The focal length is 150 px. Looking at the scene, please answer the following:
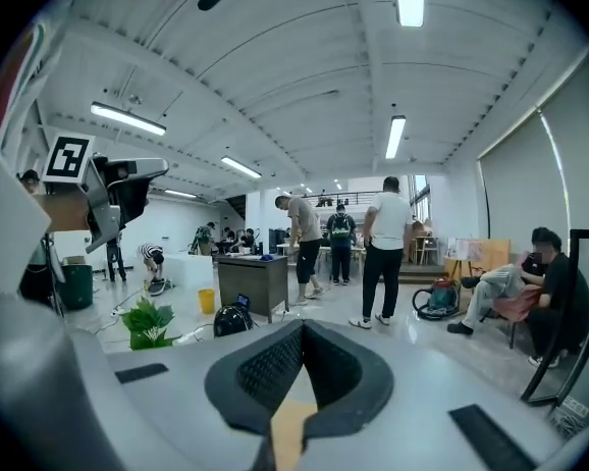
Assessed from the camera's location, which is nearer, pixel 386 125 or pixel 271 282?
pixel 271 282

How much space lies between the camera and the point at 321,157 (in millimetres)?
3397

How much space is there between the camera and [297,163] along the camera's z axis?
3758 millimetres

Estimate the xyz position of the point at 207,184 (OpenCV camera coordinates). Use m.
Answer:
(-3.002, -1.784, 4.858)

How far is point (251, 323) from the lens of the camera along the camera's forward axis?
1216mm

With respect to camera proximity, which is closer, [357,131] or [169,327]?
[169,327]

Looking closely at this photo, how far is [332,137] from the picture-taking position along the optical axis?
101.63 inches

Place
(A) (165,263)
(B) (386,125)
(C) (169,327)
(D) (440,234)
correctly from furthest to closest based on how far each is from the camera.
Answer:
(D) (440,234)
(A) (165,263)
(B) (386,125)
(C) (169,327)

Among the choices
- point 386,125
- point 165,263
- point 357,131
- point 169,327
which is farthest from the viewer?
point 165,263

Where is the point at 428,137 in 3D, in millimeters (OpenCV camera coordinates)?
(2455, -1887, 2020)

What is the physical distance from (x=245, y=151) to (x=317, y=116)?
176.6cm

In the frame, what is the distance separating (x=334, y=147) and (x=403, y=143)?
4.602 feet

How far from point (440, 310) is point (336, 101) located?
3.139 metres

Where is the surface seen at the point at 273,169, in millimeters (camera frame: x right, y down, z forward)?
(-588, -1823, 4109)

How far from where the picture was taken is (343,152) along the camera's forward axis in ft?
10.148

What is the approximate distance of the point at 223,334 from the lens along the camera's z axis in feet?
3.484

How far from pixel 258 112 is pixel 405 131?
2.477 m

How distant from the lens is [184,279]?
2.717m

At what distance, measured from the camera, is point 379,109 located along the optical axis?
5.417ft

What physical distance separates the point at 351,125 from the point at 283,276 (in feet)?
8.618

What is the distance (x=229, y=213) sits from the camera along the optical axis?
19.115 feet

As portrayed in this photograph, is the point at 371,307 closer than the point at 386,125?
Yes

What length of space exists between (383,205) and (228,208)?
5.676 m
